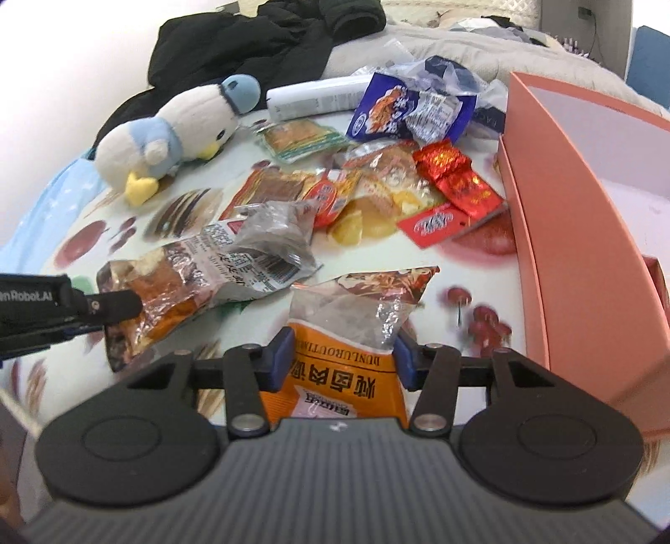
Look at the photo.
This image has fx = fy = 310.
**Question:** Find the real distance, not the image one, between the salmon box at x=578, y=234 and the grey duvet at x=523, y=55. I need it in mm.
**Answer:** 722

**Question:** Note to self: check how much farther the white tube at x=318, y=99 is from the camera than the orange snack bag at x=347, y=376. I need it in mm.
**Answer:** 330

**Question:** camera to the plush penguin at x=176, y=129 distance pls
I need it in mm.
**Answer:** 346

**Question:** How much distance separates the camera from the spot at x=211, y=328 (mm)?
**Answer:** 213

